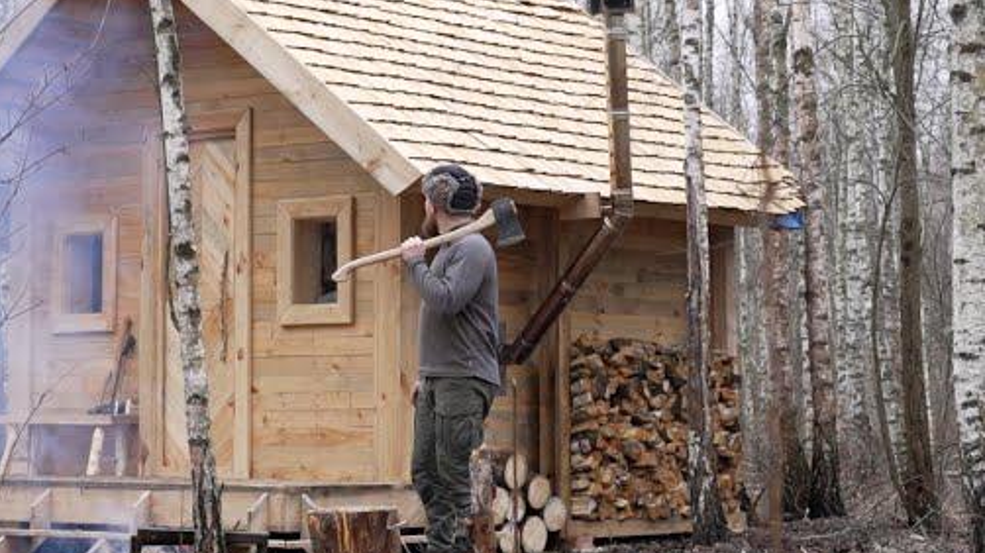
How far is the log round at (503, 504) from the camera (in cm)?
1253.9
